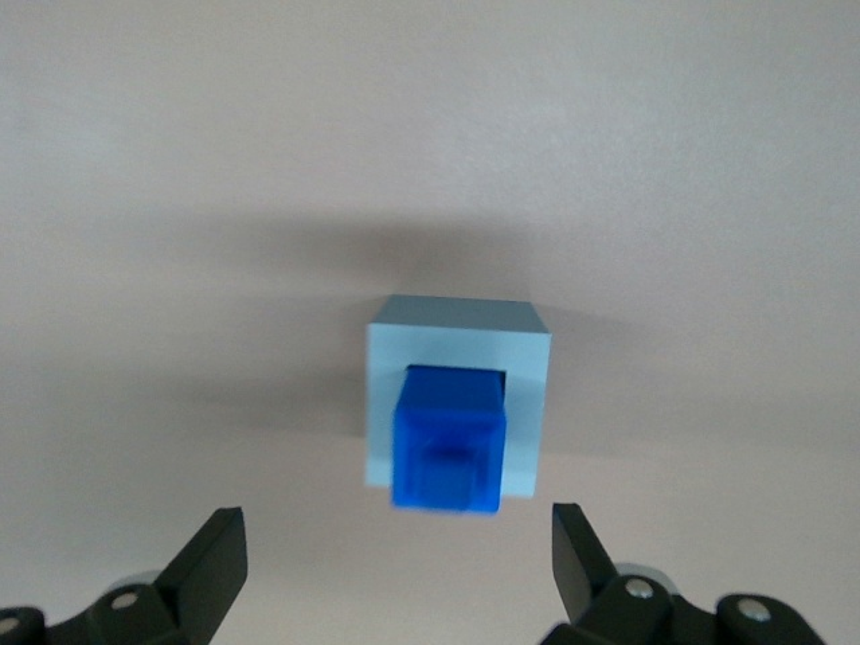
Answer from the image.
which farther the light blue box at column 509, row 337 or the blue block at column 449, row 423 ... The light blue box
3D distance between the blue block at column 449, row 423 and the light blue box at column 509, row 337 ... 6 cm
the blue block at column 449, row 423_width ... 4 cm
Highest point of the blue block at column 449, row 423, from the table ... 14 cm
